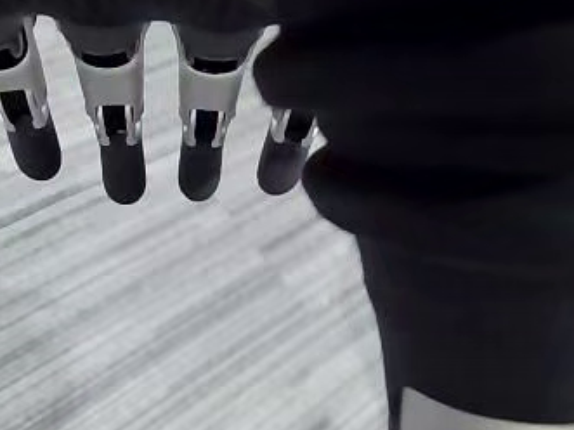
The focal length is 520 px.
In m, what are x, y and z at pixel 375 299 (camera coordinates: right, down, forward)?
(0.013, 0.013, 0.080)

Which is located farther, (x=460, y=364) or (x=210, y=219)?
(x=210, y=219)

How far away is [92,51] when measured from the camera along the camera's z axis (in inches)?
4.94

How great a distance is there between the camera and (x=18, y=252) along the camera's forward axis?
2.022 ft

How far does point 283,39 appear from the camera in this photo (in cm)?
6.7

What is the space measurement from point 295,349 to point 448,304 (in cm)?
64.0

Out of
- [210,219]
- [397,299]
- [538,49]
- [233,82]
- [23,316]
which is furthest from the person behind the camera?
[210,219]

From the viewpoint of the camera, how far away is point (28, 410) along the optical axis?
535 mm

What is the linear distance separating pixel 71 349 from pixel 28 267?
0.118 metres

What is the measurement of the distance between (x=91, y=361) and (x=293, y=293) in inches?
11.23

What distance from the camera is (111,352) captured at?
597 millimetres

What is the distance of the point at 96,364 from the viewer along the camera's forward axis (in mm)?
584

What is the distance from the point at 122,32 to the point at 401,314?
0.085 meters

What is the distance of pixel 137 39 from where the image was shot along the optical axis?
0.437ft

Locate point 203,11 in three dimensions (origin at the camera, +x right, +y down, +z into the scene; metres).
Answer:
(-0.013, -0.031, 0.082)

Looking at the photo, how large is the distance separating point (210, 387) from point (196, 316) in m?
0.093

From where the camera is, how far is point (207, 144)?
164mm

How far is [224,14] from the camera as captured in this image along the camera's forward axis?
8.3 cm

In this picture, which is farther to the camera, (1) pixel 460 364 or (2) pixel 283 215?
(2) pixel 283 215

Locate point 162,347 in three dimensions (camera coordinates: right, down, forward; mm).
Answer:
(-156, 165, 621)

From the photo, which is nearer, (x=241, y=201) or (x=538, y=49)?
(x=538, y=49)

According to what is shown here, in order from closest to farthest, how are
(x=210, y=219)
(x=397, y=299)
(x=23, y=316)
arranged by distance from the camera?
(x=397, y=299)
(x=23, y=316)
(x=210, y=219)
